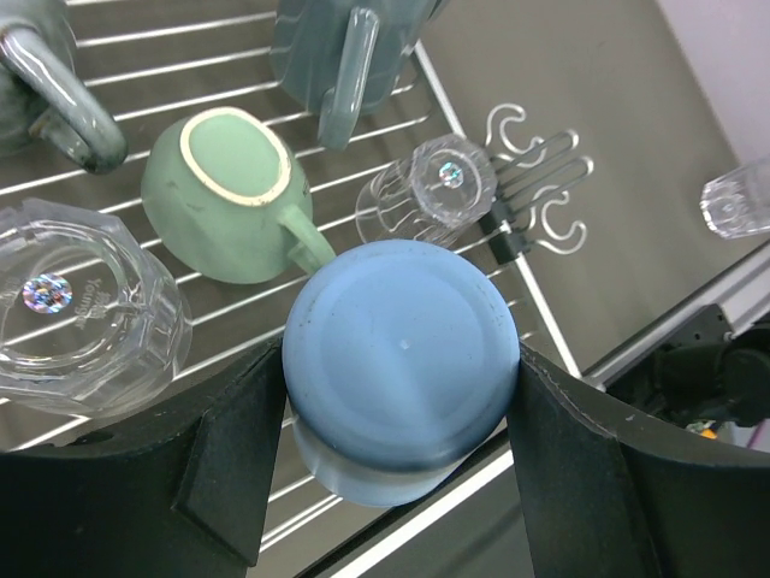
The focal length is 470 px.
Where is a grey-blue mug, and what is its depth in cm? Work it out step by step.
Position in the image: (402, 340)
Edges: (308, 282), (472, 450)
Apparent size = √((472 - 308)² + (450 - 282)²) = 235 px
Real size ≈ 5.8 cm
Depth = focal length × real size / apparent size = 470 × 5.8 / 235 = 11.6 cm
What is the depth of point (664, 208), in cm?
46.2
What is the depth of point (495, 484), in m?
0.336
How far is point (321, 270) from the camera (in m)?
0.123
